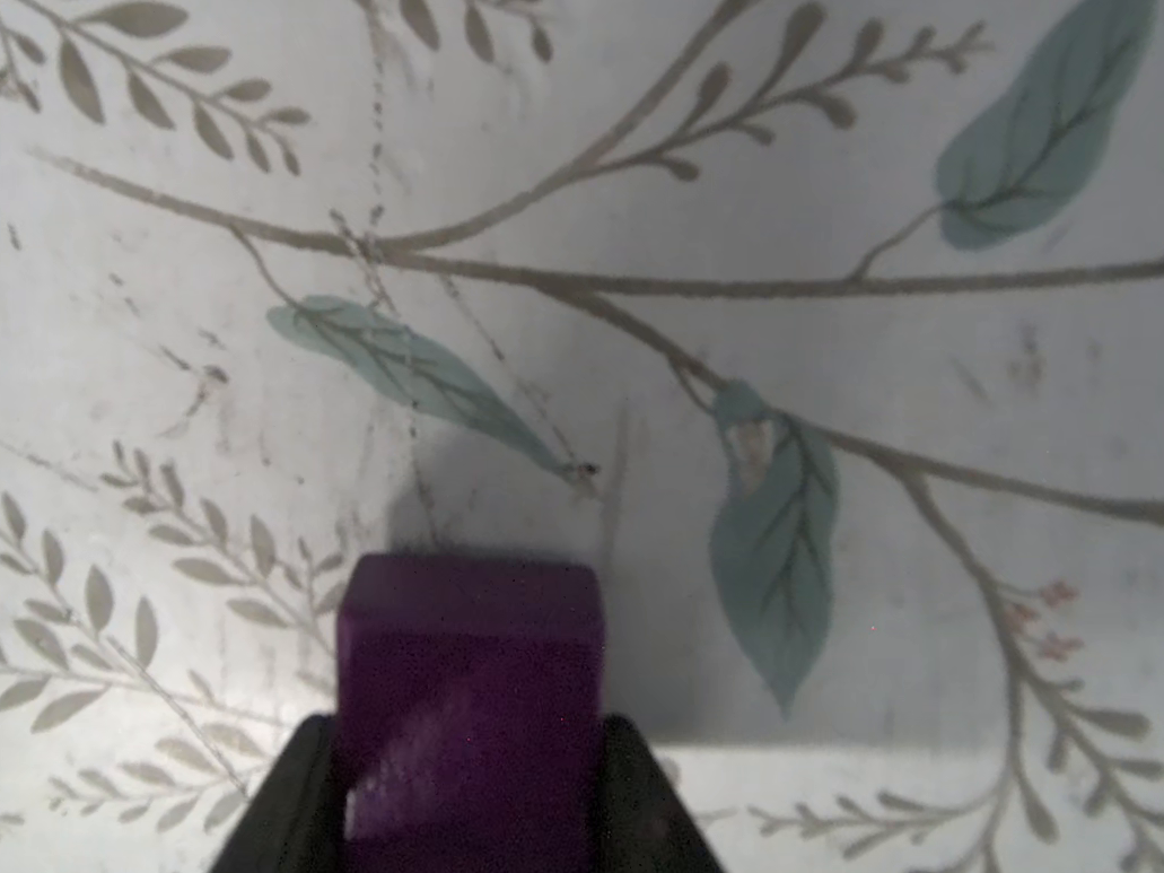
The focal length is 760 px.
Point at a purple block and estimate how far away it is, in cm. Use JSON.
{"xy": [473, 639], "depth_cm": 8.1}
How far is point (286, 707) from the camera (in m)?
0.103
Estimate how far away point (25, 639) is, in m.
0.104
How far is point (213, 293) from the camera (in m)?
0.093
